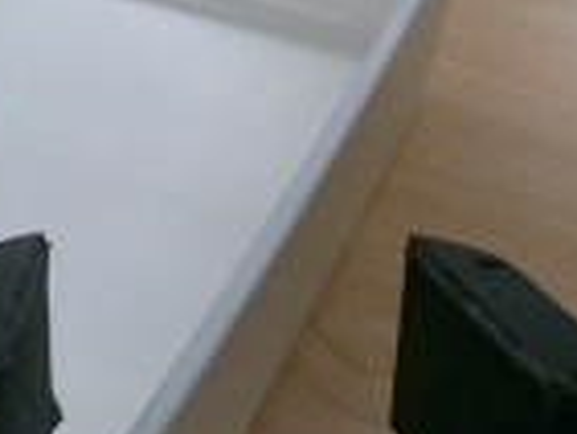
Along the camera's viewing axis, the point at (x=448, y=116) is 24 centimeters out.
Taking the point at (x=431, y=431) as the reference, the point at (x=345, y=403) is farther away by 9 centimeters.
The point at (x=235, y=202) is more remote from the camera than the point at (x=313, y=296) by 4 centimeters.
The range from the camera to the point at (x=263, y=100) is 24 centimeters.
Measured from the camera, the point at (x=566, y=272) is 21 centimeters away.
